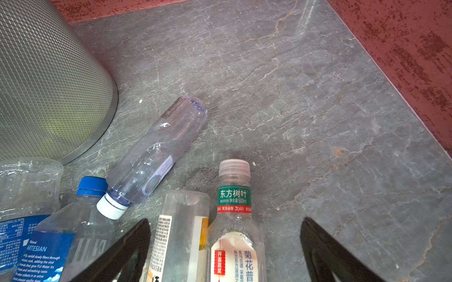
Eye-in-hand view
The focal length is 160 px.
1. If this photo were mirrored left to right, would the blue-labelled bottle at pixel (134, 179) end up on the right half?
yes
2. Which is horizontally closer to the left edge of the image, the blue-labelled bottle at pixel (134, 179) or the green-collared bottle at pixel (236, 262)?
the blue-labelled bottle
3. To reach the green-collared bottle at pixel (236, 262) starting at the white cap at pixel (110, 209), which would be the wrong way to move in the image, right or left?
left
4. Counting everything to the gripper's right as seen by the camera, is the white cap at pixel (110, 209) one of the things counted?
no
